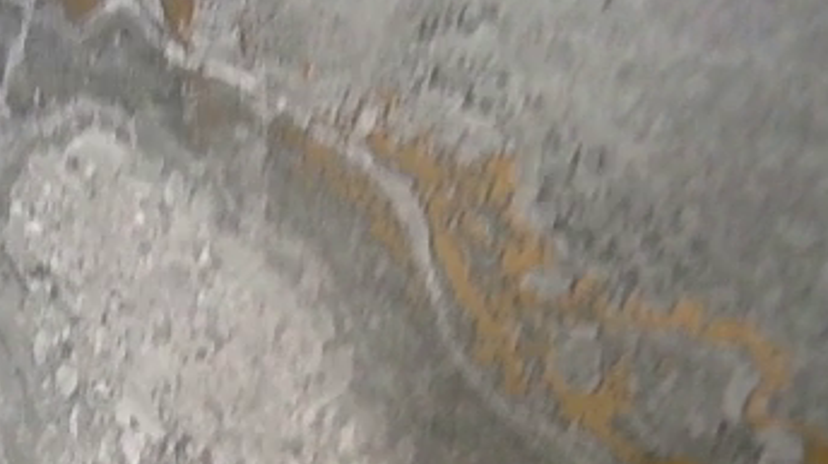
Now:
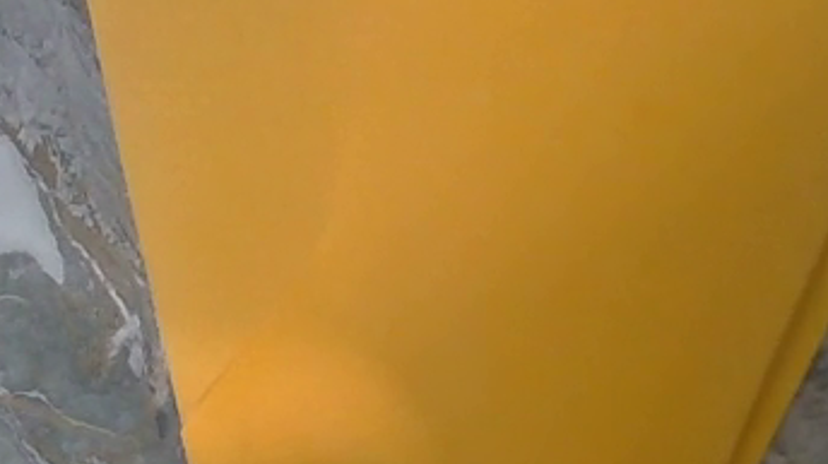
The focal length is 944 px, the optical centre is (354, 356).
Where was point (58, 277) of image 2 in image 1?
out of view
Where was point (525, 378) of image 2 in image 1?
out of view
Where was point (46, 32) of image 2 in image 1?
out of view
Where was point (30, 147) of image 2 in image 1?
out of view
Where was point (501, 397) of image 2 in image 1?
out of view
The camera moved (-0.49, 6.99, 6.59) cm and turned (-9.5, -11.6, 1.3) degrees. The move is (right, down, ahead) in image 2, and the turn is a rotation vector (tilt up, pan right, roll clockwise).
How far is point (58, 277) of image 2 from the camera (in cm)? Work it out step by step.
Match in image 1: out of view, so can't triangulate
Estimated depth ≈ 11.9 cm
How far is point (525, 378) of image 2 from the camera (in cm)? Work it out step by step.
Match in image 1: out of view, so can't triangulate
Estimated depth ≈ 7.2 cm
